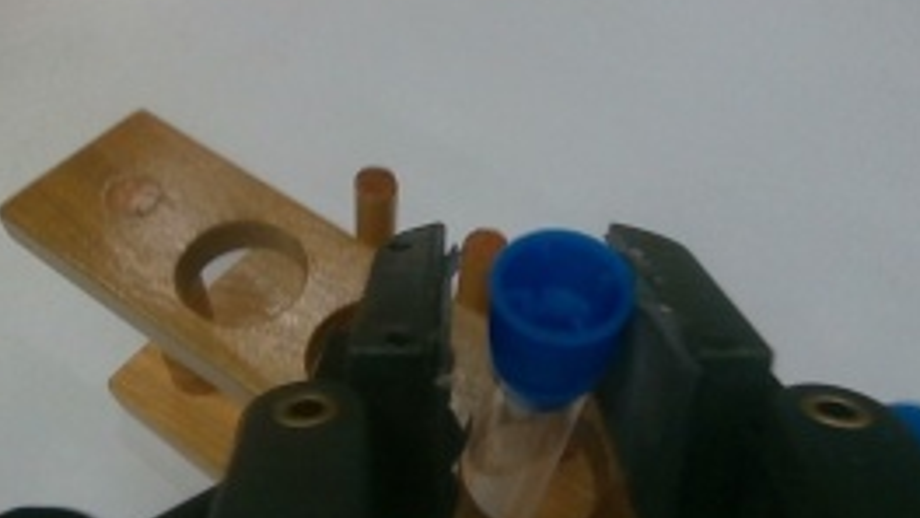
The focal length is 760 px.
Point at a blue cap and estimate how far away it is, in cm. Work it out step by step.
Location: (561, 288)
Edges: (561, 232), (561, 404)
Size in pixels = 404 - 232 = 172 px
Real size ≈ 2.0 cm
Distance from the camera = focal length * real size / size in pixels = 760 * 2.0 / 172 = 8.8 cm
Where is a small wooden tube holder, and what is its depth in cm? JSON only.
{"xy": [222, 267], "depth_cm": 14.3}
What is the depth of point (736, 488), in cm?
7.4
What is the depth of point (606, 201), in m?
0.263
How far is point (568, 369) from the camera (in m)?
0.084
